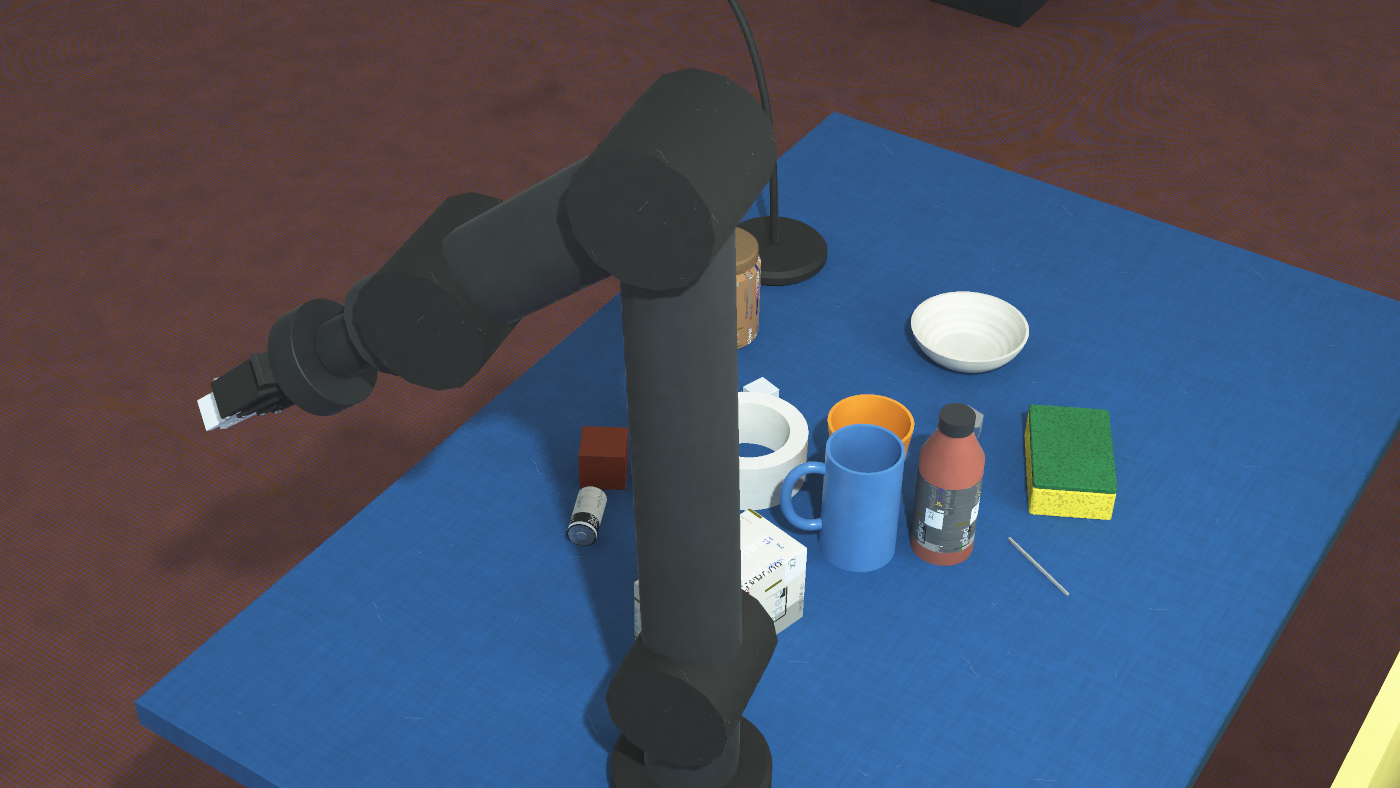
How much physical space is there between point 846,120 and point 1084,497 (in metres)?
0.701

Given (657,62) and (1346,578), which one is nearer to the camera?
(1346,578)

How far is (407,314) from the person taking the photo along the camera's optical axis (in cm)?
123.6

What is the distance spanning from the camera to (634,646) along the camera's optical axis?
4.471 feet

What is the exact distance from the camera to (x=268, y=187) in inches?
141.66

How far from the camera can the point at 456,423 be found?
3069 mm

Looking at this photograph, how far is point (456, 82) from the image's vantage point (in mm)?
3911

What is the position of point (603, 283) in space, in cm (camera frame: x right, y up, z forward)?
(-16.9, 19.4, 337.2)

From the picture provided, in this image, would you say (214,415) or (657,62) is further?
(657,62)

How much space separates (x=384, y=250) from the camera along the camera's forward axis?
344.2cm

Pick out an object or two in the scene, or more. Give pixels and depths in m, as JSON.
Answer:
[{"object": "bowl", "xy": [969, 331], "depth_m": 1.910}, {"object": "mug", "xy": [854, 497], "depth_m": 1.597}]

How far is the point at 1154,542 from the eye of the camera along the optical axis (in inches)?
66.24

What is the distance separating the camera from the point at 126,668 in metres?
2.651

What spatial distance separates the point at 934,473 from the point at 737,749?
1.033 ft

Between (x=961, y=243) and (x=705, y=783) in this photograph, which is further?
(x=961, y=243)

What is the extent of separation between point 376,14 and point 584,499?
2683 mm

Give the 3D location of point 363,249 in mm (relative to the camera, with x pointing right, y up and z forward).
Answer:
(-603, 259, 3444)

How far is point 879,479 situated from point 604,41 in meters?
2.622
